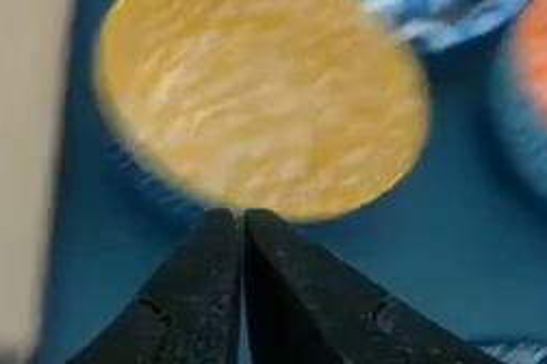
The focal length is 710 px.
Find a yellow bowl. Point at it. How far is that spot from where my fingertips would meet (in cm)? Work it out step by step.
Where the fingertips would meet: pixel (240, 243), depth ≈ 11.0 cm
Yellow bowl: pixel (263, 98), depth ≈ 30.3 cm
Forward = object depth − fingertip depth = 30.3 − 11.0 = 19.3 cm
Right of the fingertips ≈ 2.8 cm
Down from the fingertips ≈ -2.8 cm
Distance = √(forward² + right² + down²) = √(19.3² + 2.8² + (-2.8)²) = 19.7 cm
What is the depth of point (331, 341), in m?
0.065
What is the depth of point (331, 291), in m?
0.077
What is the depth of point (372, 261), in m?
0.293
